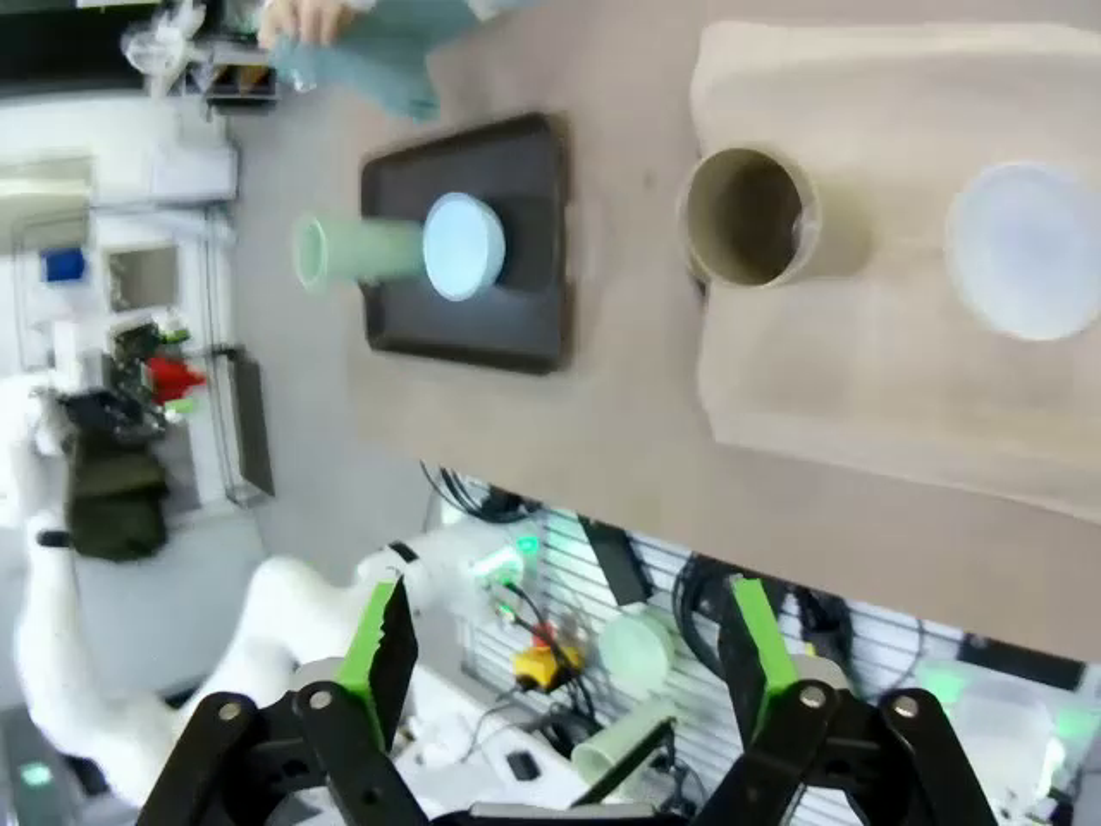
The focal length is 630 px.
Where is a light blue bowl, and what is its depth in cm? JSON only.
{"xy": [465, 236], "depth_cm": 65.6}
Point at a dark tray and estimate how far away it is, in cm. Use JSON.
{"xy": [506, 164], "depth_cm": 66.4}
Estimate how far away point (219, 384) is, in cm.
385.4
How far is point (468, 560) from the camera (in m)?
0.95
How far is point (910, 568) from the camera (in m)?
0.45
